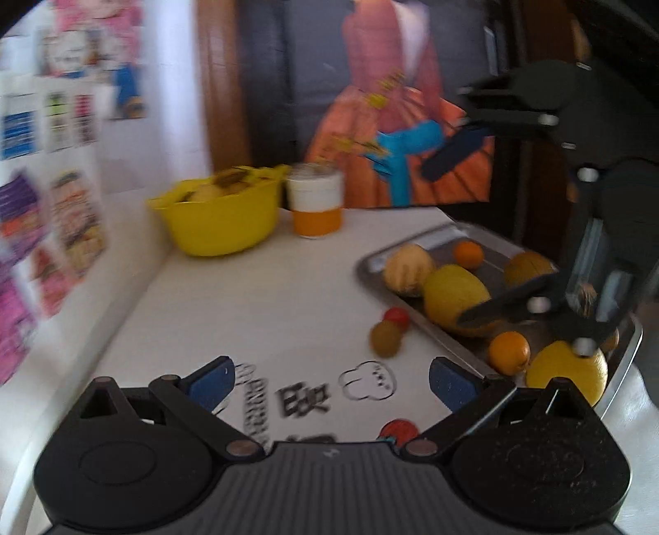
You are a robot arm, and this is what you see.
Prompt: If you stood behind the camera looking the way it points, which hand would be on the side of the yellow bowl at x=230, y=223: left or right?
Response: left

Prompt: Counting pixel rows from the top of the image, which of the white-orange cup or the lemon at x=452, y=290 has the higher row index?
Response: the lemon

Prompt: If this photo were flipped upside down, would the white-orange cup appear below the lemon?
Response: yes

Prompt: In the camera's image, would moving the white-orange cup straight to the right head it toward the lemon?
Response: yes

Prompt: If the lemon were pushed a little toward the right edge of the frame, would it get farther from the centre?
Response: yes

